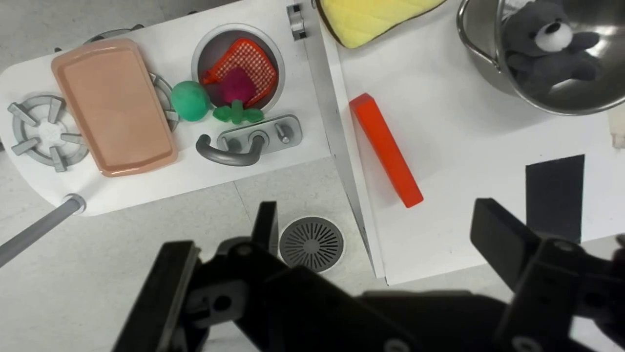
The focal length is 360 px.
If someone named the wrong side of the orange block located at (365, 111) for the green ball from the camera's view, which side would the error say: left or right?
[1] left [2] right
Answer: 2
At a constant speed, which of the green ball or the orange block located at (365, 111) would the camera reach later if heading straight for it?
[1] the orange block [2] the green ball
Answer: 2
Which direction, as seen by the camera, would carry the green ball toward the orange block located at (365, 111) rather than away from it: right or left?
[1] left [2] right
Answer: 2
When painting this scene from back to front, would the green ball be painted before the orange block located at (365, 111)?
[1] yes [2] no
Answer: 1
